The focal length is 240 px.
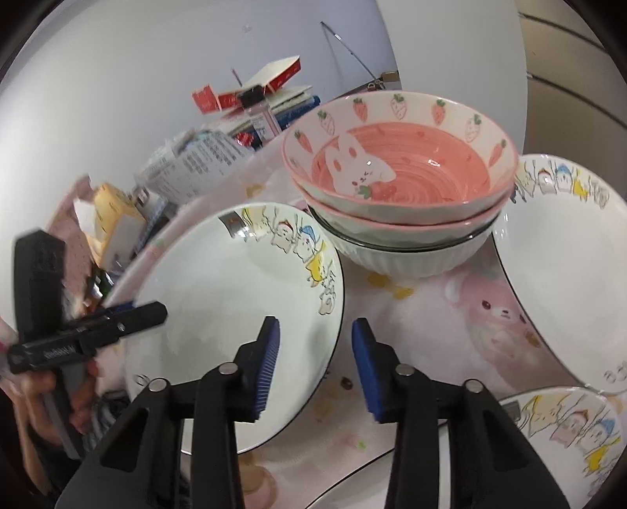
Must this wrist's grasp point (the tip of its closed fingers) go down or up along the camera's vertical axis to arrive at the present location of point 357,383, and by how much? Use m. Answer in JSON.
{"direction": "down", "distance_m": 0.031}

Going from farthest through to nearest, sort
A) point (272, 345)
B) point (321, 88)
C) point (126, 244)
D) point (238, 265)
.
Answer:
point (321, 88) → point (126, 244) → point (238, 265) → point (272, 345)

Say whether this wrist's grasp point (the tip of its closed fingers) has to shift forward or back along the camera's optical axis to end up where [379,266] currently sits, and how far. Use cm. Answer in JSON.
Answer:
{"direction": "back", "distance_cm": 1.8}

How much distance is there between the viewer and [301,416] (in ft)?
0.382

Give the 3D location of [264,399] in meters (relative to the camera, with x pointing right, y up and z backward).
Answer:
(-0.017, -0.049, -0.074)

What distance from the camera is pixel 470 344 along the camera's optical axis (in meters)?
0.108

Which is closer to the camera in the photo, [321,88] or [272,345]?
[272,345]

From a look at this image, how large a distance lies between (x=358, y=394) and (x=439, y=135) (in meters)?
0.168

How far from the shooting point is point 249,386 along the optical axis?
0.232 ft

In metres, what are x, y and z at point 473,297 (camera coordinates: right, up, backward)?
(0.099, -0.022, -0.123)

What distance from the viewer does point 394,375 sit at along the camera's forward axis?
7.4cm

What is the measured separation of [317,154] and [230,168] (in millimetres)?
149

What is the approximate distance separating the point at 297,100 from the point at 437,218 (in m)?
0.378

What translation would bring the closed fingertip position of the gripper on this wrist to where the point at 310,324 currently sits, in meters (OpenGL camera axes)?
(-0.002, -0.003, -0.018)

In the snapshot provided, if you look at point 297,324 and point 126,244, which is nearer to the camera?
point 297,324

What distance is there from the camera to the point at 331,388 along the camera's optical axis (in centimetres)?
12.2

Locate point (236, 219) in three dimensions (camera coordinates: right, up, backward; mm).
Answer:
(-69, 39, -211)

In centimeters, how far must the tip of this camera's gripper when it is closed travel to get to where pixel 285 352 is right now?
3.4

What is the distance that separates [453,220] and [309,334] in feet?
0.346

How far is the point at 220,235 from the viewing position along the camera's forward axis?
0.711 ft

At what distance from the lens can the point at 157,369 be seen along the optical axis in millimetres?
161

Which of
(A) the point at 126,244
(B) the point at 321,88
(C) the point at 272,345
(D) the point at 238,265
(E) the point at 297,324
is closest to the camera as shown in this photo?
(C) the point at 272,345

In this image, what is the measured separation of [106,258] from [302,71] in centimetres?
264.4

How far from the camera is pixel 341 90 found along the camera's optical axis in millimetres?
2344

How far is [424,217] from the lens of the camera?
0.073 metres

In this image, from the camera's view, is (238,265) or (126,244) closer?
(238,265)

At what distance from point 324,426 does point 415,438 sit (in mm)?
79
